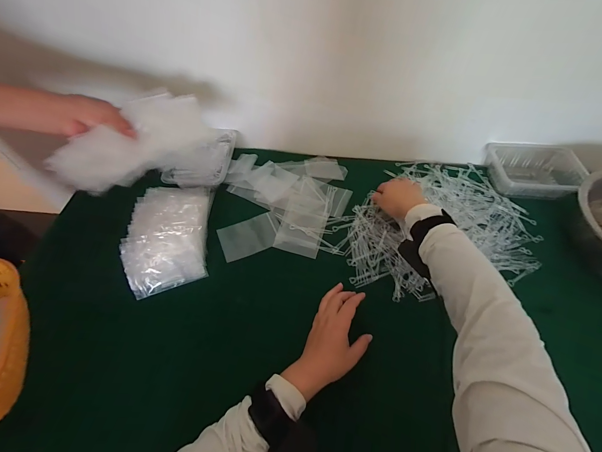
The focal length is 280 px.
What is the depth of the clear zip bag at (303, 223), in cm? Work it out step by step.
Edge pixels: (309, 196), (292, 253)
Actual size ≈ 12.0 cm
Size in pixels = √((309 - 292)² + (253 - 196)²) = 59 px
Depth = focal length × actual size / size in pixels = 280 × 12.0 / 59 = 56.9 cm
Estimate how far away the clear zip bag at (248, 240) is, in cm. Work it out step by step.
Edge pixels: (221, 246), (279, 225)
Actual size ≈ 12.2 cm
Size in pixels = √((279 - 221)² + (246 - 225)²) = 62 px
Depth = focal length × actual size / size in pixels = 280 × 12.2 / 62 = 55.1 cm
